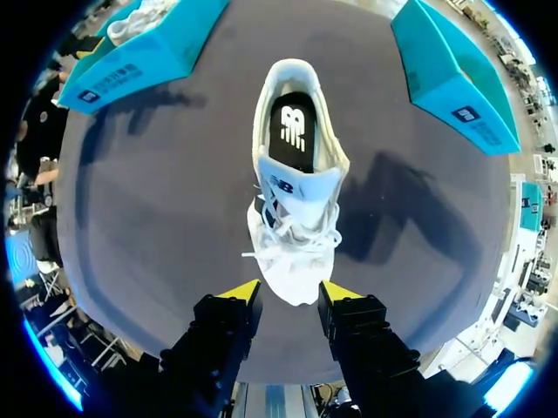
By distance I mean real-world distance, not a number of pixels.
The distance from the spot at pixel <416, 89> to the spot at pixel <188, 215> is 45 centimeters.
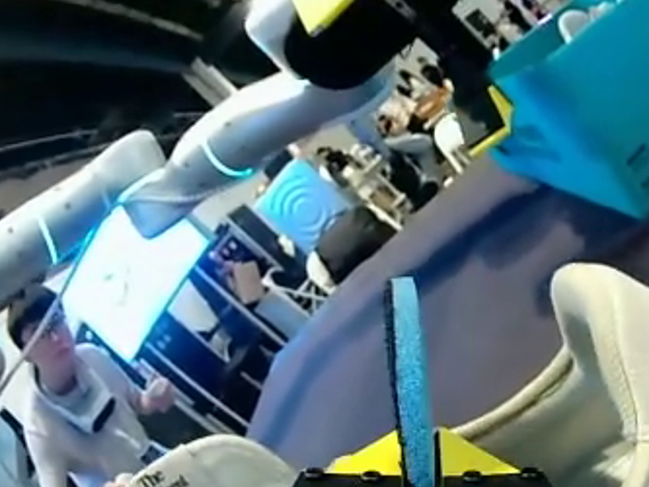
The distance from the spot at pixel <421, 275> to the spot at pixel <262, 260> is 429 centimeters.
